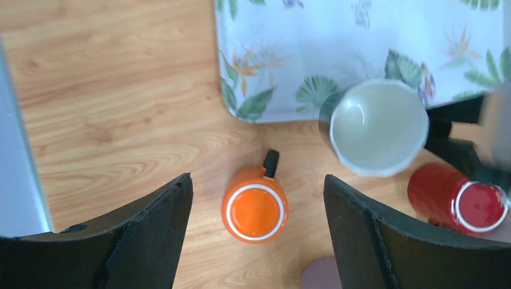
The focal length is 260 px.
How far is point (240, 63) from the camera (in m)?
0.384
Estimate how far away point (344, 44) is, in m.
0.385
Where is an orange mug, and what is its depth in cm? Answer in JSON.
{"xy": [254, 206], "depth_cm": 31.6}
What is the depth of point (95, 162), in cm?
38.7
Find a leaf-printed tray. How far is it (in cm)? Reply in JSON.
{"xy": [302, 47], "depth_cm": 38.4}
